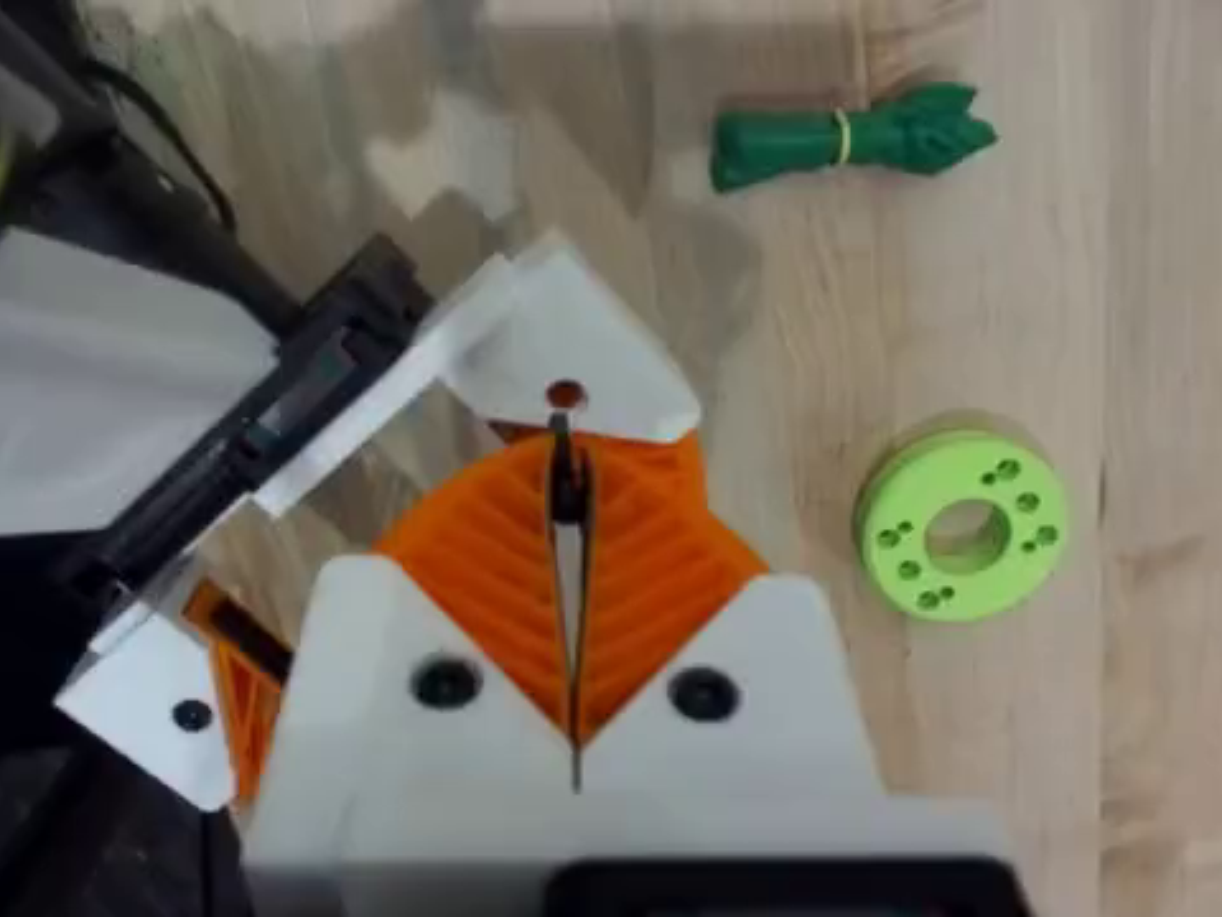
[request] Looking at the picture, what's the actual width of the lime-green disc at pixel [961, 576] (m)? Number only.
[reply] 0.090
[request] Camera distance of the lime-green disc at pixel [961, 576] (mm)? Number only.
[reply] 412
